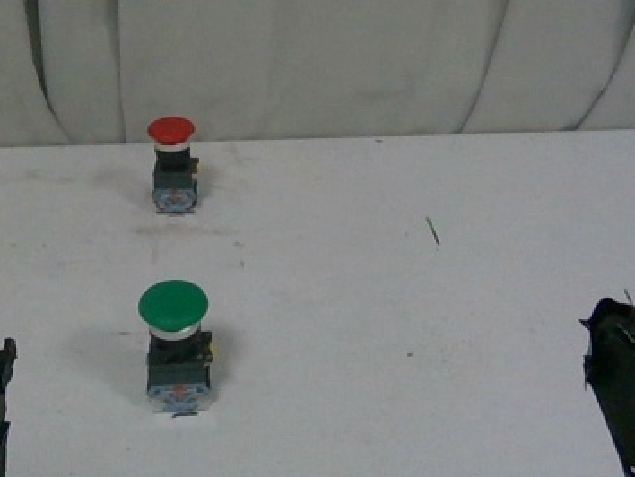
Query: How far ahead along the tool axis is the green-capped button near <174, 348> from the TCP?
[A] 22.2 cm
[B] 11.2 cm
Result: A
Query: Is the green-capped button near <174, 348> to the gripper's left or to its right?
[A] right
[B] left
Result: B
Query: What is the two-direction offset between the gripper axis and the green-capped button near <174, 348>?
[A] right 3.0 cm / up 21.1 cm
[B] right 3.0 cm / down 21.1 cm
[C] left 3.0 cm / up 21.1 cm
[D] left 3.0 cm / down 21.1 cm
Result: D
